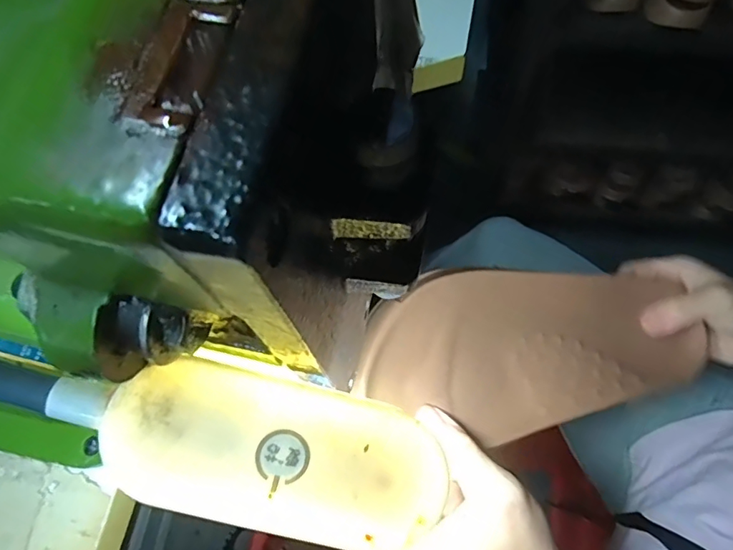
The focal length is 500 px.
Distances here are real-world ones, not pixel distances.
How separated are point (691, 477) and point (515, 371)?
0.228 meters

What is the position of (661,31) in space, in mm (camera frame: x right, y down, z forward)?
(402, -333, 685)

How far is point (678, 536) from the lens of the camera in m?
0.378

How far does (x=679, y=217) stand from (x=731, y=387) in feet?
2.211

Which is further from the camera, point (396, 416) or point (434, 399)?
point (434, 399)

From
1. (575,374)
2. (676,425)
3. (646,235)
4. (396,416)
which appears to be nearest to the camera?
(396,416)

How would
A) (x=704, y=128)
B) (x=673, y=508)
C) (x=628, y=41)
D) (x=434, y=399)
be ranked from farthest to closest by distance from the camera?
(x=704, y=128)
(x=628, y=41)
(x=673, y=508)
(x=434, y=399)

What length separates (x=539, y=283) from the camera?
0.323 meters

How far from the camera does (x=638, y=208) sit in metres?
1.040

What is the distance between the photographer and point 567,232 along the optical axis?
1.143 meters

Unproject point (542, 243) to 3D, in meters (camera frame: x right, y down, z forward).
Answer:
(0.219, -0.039, 0.625)

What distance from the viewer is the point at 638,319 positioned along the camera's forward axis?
355 mm

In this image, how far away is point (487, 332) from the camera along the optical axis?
304 millimetres

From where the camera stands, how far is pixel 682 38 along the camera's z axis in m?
0.681

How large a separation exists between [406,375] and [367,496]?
6.14 inches

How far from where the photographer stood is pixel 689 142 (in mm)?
856

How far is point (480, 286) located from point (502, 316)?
0.023 metres

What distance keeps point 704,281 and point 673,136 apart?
583 mm

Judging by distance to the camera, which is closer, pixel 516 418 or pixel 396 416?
pixel 396 416

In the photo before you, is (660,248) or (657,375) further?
(660,248)

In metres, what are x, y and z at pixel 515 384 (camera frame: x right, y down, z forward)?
(0.089, 0.066, 0.301)

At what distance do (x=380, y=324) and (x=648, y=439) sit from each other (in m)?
0.363

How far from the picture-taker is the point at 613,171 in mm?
945
